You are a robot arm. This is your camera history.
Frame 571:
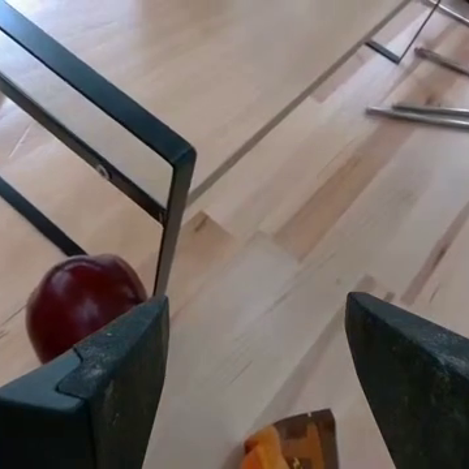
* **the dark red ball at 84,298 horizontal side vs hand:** left
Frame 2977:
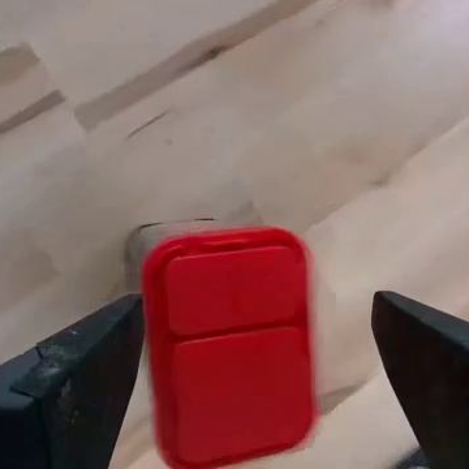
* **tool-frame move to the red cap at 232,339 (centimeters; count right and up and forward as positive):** (-1, -1, 0)
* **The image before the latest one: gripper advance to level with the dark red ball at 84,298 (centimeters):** 11
